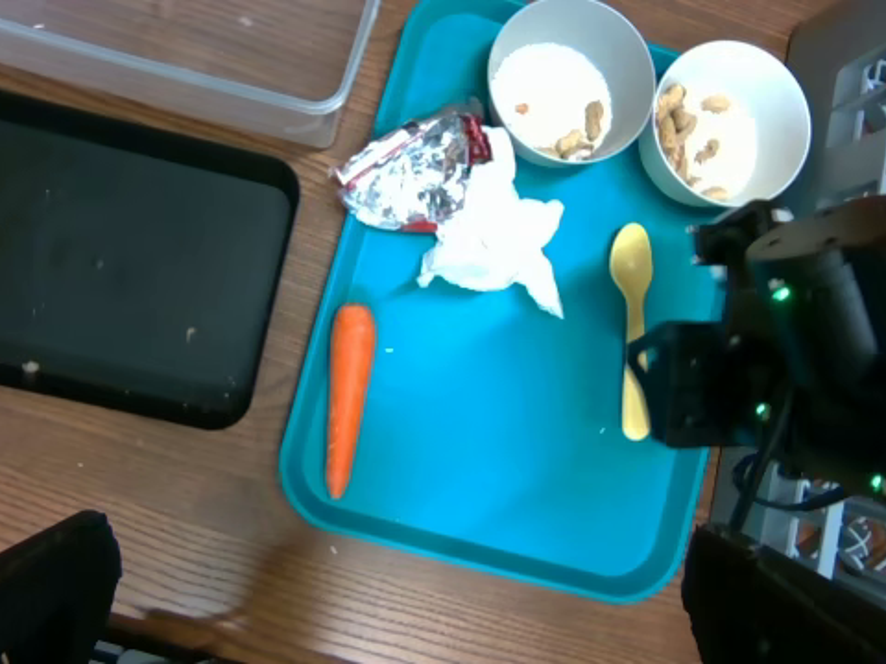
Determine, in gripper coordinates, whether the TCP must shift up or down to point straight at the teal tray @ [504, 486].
Down
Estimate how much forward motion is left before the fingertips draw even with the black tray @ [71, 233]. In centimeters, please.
Approx. 34 cm
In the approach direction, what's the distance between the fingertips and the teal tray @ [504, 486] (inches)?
Approx. 11 in
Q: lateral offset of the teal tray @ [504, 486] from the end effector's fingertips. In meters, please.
Right by 0.08 m
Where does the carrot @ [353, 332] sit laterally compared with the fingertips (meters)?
Left by 0.03 m
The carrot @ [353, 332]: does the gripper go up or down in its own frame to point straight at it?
Down
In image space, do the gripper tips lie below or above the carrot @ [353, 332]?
Below
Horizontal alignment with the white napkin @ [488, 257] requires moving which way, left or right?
Right
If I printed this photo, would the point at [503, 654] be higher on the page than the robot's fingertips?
No
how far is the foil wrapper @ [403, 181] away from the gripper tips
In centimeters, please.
Approx. 35 cm
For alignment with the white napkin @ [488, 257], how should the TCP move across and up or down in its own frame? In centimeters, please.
Right by 6 cm; down by 6 cm
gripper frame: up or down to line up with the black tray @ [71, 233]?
Down
